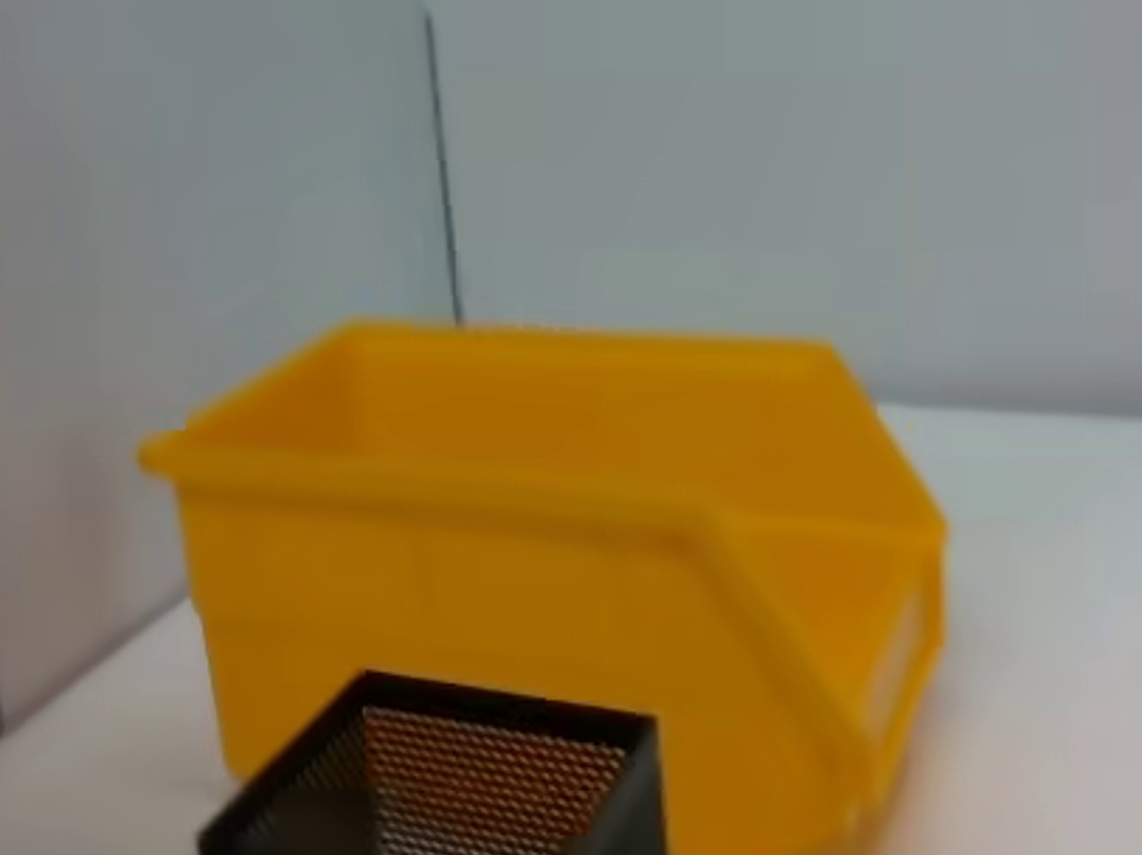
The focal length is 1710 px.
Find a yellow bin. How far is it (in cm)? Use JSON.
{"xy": [682, 530], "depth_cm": 45.5}
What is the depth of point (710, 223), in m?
0.897
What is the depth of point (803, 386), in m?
0.562
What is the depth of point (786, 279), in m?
0.887
